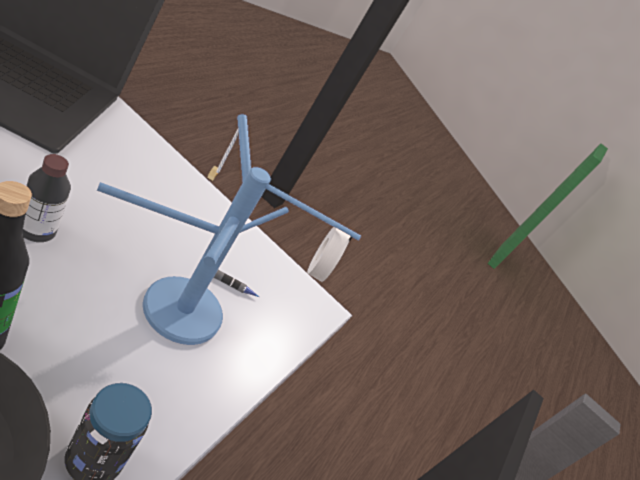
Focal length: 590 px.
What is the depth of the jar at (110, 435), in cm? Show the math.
True span ≈ 5.9 cm
Opposite edges: (81, 421), (135, 448)
Span in the image = √((135 - 81)² + (448 - 421)²) = 60 px
Depth = focal length × true span / span in the image = 590 × 5.9 / 60 = 58.0 cm
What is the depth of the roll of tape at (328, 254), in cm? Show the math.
True span ≈ 6.1 cm
Opposite edges: (315, 277), (341, 232)
Span in the image = √((341 - 315)² + (277 - 232)²) = 52 px
Depth = focal length × true span / span in the image = 590 × 6.1 / 52 = 69.2 cm
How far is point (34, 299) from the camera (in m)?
0.745
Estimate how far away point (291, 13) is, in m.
4.188
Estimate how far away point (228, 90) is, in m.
3.017
